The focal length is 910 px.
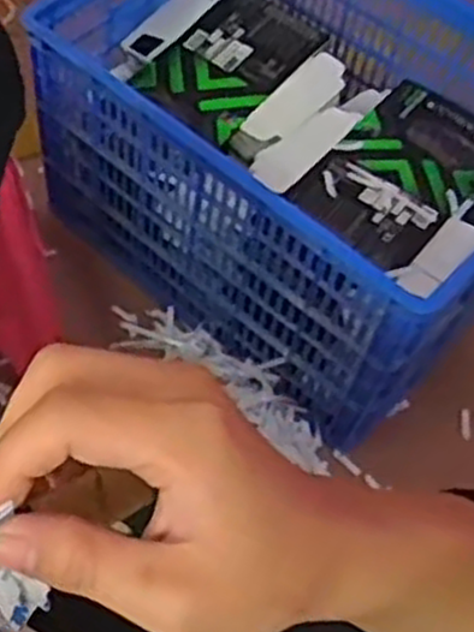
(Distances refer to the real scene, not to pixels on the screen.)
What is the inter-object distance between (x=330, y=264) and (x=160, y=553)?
32.91 inches

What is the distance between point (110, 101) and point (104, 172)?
153 millimetres

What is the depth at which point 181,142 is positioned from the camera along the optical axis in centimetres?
115.9

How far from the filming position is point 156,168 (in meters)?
1.24

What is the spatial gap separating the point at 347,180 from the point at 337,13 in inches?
15.48

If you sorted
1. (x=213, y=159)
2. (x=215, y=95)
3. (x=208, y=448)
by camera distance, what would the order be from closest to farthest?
1. (x=208, y=448)
2. (x=213, y=159)
3. (x=215, y=95)

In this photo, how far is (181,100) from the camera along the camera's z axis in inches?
52.99

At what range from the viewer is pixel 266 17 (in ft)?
4.64

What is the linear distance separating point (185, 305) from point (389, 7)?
569 millimetres

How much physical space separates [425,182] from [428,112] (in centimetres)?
15.5

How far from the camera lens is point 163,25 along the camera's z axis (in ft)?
4.63

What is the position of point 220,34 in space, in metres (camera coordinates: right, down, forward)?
(-0.026, -0.443, 1.411)

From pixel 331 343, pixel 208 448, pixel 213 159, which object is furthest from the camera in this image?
pixel 331 343

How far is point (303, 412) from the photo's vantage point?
1.36 meters

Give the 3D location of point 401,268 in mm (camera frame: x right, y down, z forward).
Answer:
(204, -61, 1172)

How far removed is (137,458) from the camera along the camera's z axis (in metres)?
0.28

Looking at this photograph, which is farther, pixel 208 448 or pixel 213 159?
pixel 213 159

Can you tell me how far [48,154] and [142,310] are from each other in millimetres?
293

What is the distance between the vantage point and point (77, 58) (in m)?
1.17

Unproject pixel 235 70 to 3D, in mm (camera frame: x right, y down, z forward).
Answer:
(-4, -380, 1391)

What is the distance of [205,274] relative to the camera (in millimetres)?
1335

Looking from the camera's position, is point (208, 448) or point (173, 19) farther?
point (173, 19)

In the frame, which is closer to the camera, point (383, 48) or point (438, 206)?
point (438, 206)
